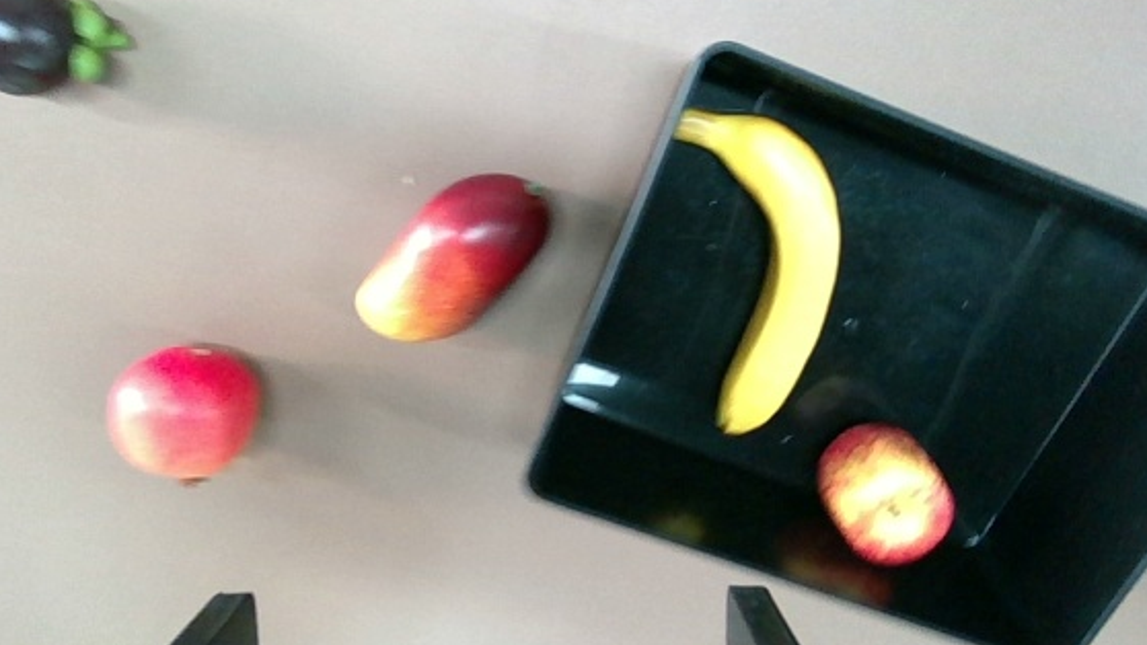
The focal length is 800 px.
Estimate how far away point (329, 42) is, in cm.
43.1
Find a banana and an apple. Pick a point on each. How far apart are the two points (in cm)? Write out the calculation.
Banana: at (775, 165), depth ≈ 40.5 cm
Apple: at (884, 494), depth ≈ 44.6 cm
Gap in the image plane ≈ 19.2 cm
Depth gap = 44.6 - 40.5 = 4.1 cm
Total distance = √(gap in the image plane² + depth gap²) = √(19.2² + 4.1²) = 19.6 cm
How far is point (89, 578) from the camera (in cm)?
56.9
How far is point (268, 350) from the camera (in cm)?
49.9
